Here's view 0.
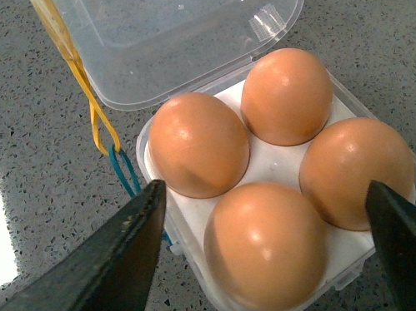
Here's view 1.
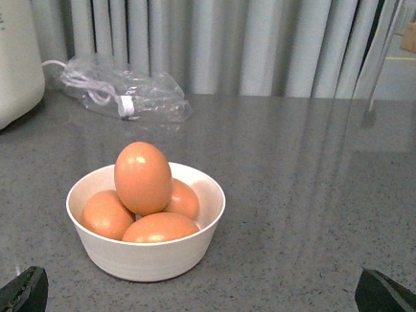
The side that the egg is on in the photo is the left.
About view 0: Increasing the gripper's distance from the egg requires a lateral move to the left.
